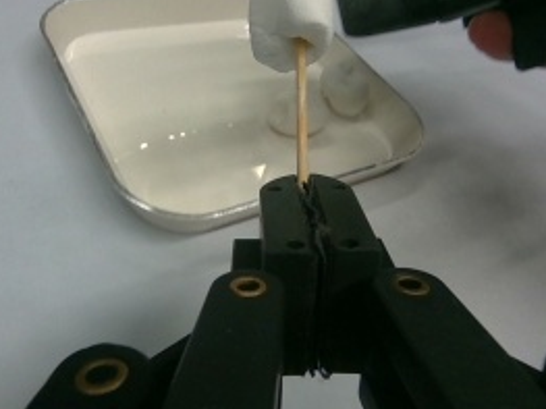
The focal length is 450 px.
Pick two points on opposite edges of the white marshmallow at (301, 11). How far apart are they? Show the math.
Physical span ≈ 2.6 cm
Opposite edges: (250, 11), (333, 11)
Apparent span = 333 − 250 = 83 px
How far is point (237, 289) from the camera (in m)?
0.071
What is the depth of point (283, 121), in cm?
22.2
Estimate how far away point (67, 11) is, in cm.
22.1
